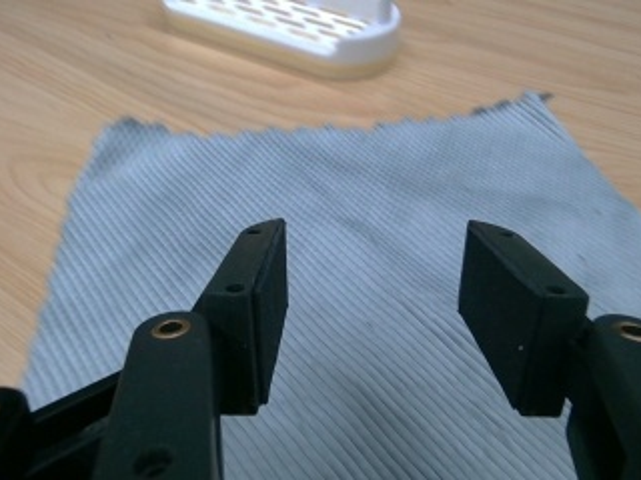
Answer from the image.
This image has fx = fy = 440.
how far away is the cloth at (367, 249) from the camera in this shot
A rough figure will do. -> about 0.17 m
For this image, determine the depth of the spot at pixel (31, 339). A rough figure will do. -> about 0.15 m
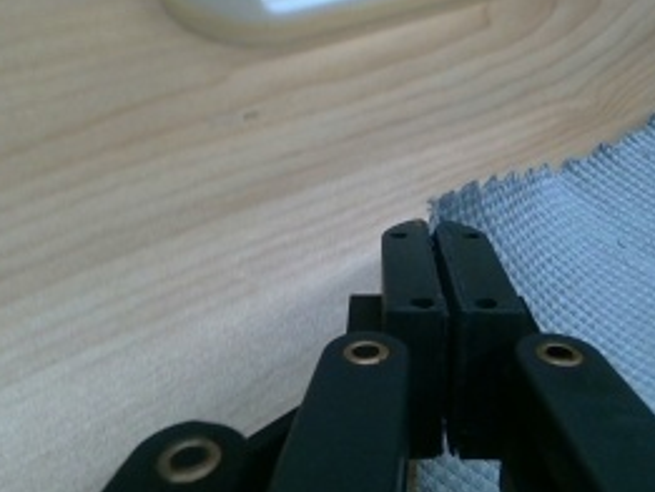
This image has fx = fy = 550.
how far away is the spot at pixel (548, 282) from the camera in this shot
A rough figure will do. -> about 0.15 m
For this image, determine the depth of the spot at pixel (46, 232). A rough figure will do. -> about 0.15 m
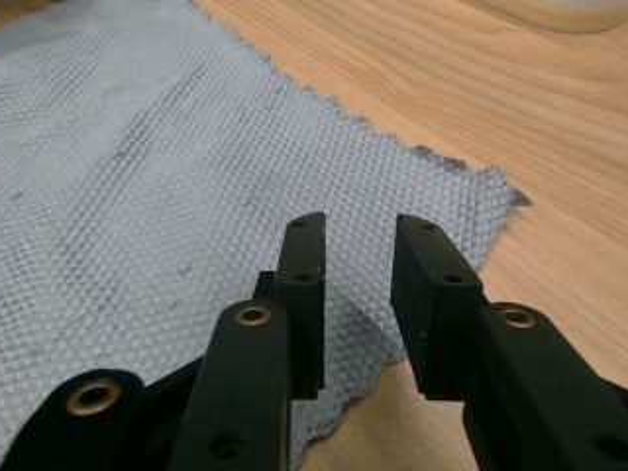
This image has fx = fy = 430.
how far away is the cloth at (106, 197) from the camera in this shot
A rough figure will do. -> about 0.15 m
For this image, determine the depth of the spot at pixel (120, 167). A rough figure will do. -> about 0.16 m
